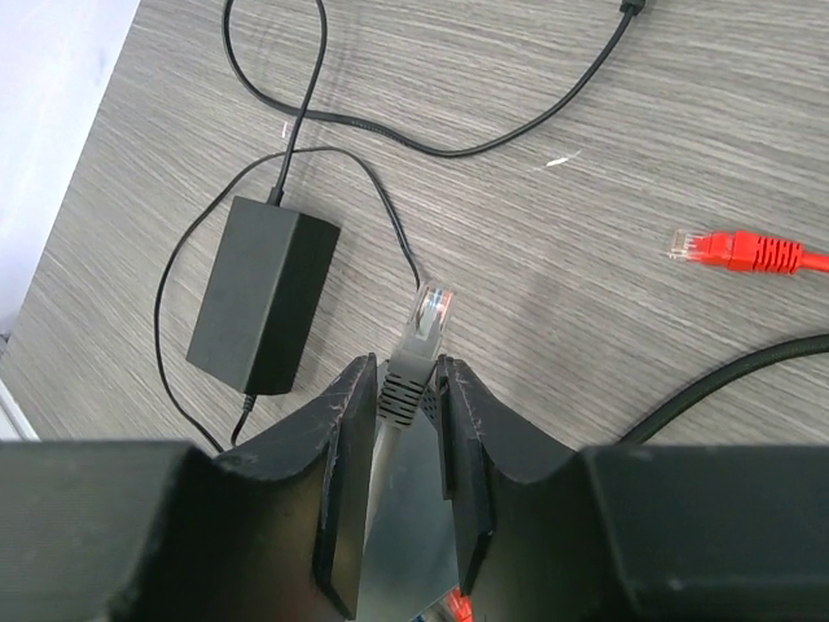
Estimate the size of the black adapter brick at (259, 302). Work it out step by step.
Physical size ≈ 10.2 cm
Edges: (234, 388), (288, 209)
Apparent size = √((288 − 234)² + (388 − 209)²) = 187 px
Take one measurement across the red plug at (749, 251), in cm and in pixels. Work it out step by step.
Physical size ≈ 1.4 cm
Edges: (748, 270), (751, 232)
Apparent size = √((751 − 748)² + (270 − 232)²) = 38 px
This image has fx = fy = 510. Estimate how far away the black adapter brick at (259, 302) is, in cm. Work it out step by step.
Depth = focal length × physical size / apparent size = 510 × 10.2 / 187 = 27.8 cm
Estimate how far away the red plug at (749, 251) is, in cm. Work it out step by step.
Depth = focal length × physical size / apparent size = 510 × 1.4 / 38 = 18.8 cm
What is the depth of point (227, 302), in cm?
29.0
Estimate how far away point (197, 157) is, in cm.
37.7
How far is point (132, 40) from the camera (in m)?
0.443
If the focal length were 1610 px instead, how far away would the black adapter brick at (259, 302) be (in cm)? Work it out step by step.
Depth = focal length × physical size / apparent size = 1610 × 10.2 / 187 = 87.8 cm
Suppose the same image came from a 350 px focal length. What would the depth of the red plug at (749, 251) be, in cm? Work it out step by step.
Depth = focal length × physical size / apparent size = 350 × 1.4 / 38 = 12.9 cm
